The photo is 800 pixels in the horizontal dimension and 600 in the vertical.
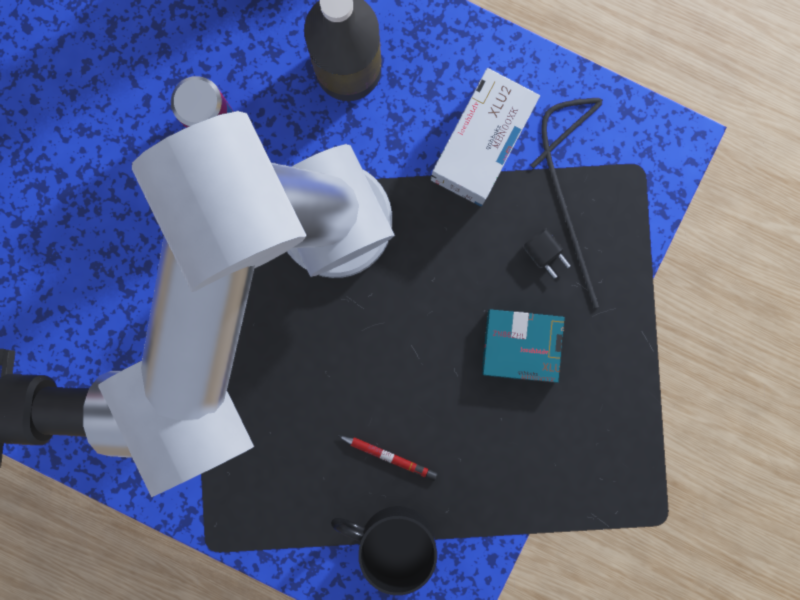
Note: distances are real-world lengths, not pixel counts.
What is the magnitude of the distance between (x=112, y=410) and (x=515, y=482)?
55.1 centimetres

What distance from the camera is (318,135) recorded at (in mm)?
1574

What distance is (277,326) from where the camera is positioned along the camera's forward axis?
1.565 m

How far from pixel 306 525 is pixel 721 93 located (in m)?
1.212

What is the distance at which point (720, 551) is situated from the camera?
2348 mm

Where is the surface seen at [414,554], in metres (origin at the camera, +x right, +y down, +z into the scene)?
(0.016, 0.285, 1.552)

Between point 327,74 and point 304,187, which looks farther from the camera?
point 327,74

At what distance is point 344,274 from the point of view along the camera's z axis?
1536mm

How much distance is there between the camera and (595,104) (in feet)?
5.149

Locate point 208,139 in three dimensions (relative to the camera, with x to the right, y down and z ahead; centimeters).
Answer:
(-14.1, -11.8, 101.8)

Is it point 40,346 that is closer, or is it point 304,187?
point 304,187

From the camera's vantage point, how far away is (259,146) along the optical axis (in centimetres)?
105.4

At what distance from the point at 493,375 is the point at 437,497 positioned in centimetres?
15.3

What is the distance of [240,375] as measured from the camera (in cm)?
156.3

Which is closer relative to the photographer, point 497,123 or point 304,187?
point 304,187

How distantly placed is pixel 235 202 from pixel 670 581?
1.551 metres

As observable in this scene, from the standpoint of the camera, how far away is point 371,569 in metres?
1.533
